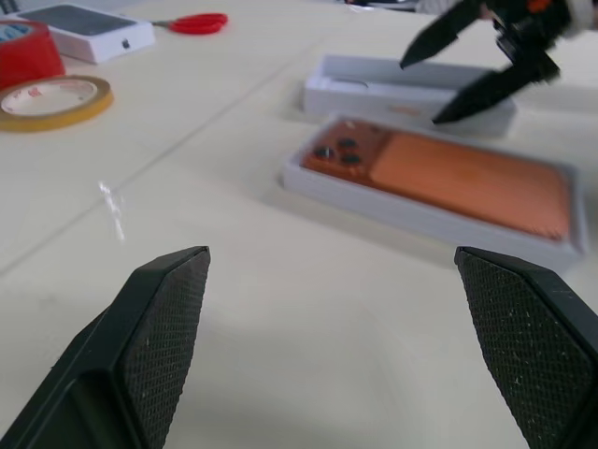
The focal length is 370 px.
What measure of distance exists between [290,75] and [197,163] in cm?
18.9

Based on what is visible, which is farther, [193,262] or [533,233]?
[533,233]

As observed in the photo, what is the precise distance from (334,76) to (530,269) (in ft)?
1.16

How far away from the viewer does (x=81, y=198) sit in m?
0.24

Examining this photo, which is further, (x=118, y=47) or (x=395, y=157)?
(x=118, y=47)

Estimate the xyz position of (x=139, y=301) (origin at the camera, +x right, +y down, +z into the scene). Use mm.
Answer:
(-29, 14, 67)

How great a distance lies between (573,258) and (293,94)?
274mm

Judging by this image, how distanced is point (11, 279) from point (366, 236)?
19.2 centimetres

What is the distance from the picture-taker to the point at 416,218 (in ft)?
0.71

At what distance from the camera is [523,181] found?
0.23m

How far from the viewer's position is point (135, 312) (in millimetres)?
64

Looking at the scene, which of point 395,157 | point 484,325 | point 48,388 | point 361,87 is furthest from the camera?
point 361,87

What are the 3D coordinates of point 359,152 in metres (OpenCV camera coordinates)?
(0.040, -0.049, 0.245)

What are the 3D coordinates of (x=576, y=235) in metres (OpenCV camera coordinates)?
(0.151, 0.005, 0.196)

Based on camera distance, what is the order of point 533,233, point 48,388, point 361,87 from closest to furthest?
point 48,388
point 533,233
point 361,87

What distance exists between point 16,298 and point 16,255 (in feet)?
0.11

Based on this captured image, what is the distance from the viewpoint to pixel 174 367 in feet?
0.24

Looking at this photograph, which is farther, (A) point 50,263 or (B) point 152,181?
(B) point 152,181

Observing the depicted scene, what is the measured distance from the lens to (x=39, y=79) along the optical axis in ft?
1.20

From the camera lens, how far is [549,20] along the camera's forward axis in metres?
0.24

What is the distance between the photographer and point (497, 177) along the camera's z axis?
229mm

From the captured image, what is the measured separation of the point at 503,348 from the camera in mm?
79

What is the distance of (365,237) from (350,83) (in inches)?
8.94
